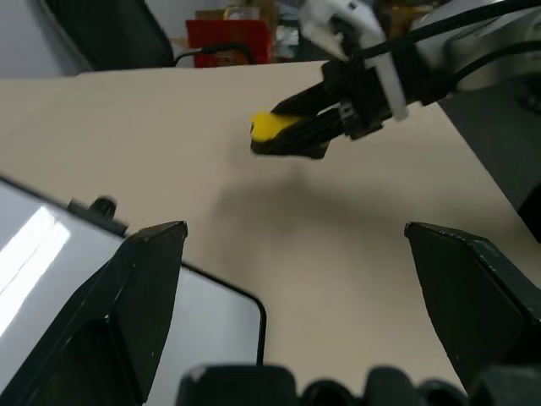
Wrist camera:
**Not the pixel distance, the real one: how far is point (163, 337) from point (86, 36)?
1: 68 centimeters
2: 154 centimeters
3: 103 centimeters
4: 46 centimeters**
3

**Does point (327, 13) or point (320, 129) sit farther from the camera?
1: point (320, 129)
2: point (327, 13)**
1

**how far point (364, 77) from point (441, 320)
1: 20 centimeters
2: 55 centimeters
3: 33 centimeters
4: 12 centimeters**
1

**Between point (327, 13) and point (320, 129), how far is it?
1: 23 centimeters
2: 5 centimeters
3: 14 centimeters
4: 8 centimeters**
4

